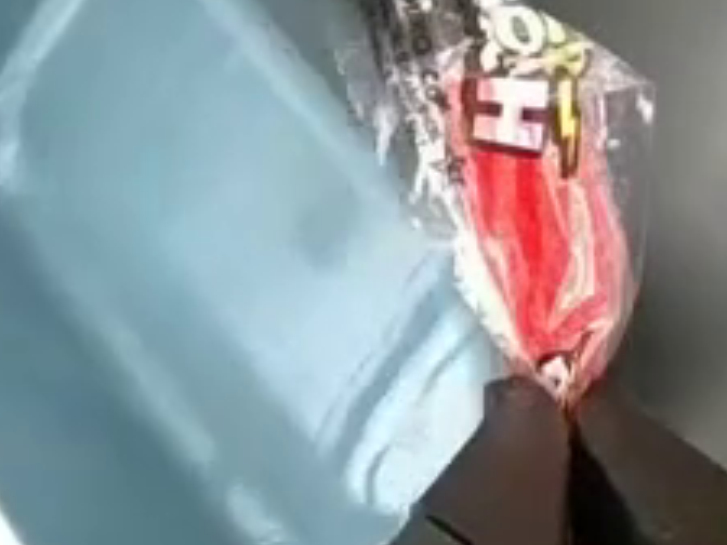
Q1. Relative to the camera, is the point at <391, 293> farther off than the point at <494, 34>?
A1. Yes.

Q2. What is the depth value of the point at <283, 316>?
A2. Approx. 0.36 m.

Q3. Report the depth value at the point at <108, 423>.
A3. Approx. 0.38 m.

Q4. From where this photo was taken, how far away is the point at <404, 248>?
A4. Approx. 0.33 m.

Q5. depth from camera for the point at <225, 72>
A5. Approx. 0.36 m.

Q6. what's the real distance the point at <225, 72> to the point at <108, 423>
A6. Approx. 0.13 m.

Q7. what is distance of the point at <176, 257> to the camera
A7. Approx. 0.38 m.

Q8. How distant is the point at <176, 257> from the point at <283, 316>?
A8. Approx. 0.05 m.

